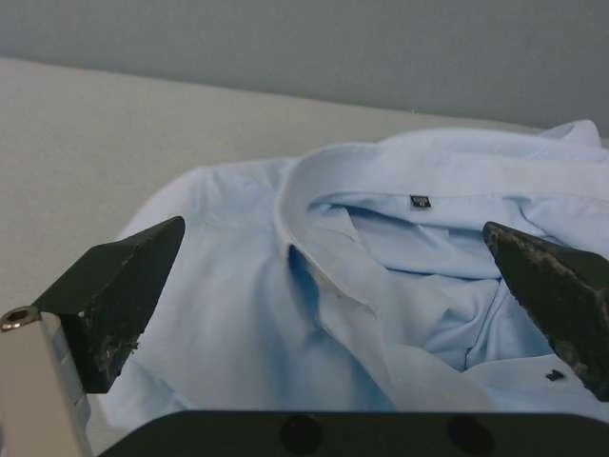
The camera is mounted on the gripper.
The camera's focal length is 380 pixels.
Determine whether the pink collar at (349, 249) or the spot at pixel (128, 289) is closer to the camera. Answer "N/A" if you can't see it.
N/A

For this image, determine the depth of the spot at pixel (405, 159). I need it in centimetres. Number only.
27.2

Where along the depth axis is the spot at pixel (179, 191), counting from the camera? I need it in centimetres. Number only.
23.3

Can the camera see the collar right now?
Yes.

